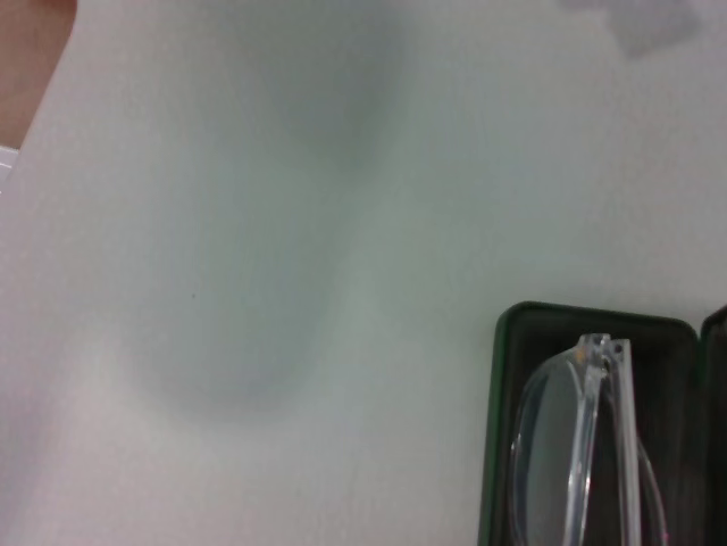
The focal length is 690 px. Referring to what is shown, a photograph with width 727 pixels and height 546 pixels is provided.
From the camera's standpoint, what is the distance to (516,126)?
0.863ft

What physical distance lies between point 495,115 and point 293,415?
0.135 meters

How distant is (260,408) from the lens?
0.784 feet

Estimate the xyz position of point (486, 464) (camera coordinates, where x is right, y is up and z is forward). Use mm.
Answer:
(40, -65, 237)

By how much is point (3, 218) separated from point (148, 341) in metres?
0.067

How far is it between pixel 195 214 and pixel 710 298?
19.1 centimetres

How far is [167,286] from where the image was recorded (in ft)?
0.800

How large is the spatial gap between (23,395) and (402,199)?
0.484 ft

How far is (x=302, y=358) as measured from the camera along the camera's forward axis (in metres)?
0.243

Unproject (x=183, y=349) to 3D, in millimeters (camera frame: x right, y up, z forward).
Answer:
(-65, -26, 241)

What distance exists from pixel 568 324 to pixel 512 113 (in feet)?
0.275

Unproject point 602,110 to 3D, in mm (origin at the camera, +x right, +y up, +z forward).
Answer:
(89, 63, 266)

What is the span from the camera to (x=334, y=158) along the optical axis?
25.7cm

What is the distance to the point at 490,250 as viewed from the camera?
25.4 centimetres

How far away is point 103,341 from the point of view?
0.239m

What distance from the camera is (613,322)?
0.794 feet

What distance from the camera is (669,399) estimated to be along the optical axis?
23.8cm

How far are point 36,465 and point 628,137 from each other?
0.793 ft
